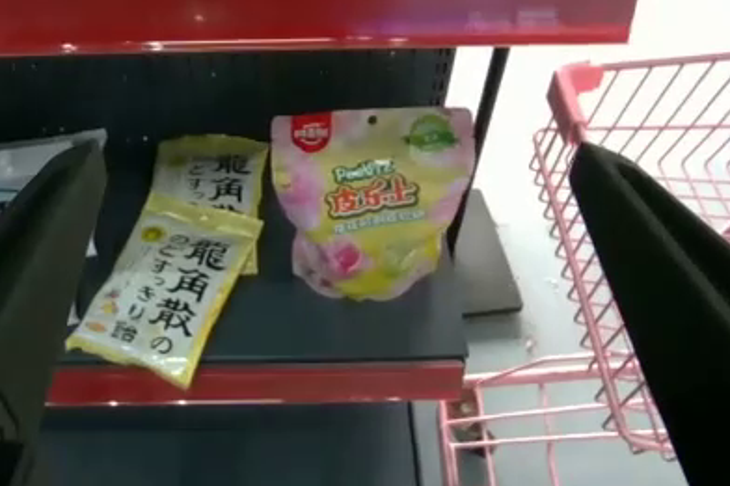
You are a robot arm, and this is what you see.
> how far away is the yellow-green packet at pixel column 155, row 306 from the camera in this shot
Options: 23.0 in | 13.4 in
23.0 in
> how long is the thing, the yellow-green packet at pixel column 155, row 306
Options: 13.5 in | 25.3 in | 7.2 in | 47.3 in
7.2 in
